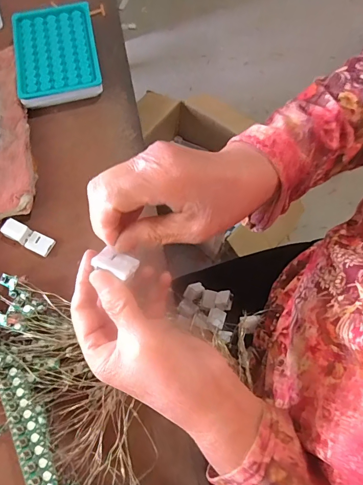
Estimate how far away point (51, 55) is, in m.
0.427
